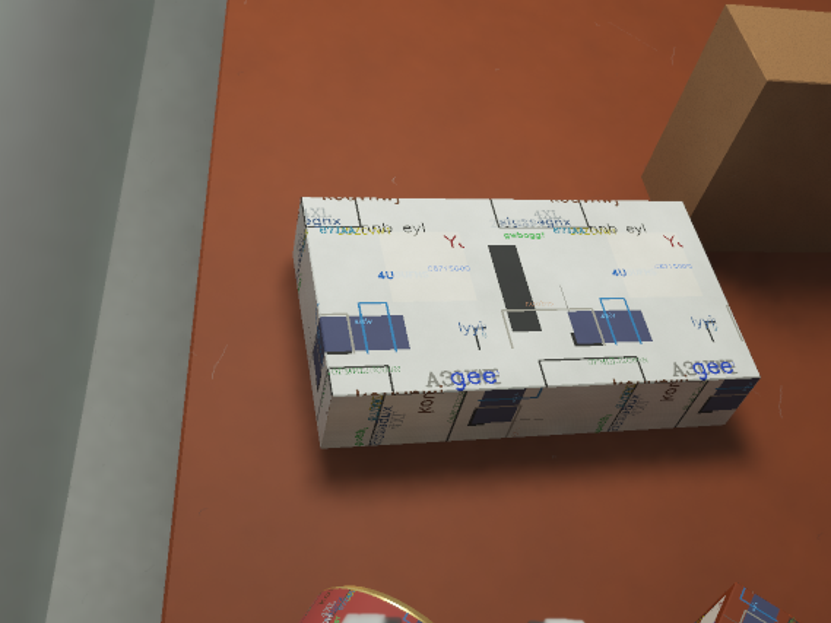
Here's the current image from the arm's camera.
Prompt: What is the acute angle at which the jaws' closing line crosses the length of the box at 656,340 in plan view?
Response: 13°.

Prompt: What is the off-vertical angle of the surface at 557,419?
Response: 0°.

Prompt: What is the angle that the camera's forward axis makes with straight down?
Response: 41°.

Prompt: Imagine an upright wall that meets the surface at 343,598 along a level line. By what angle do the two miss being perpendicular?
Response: 42°.

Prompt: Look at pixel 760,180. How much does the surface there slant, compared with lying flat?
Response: 90°.

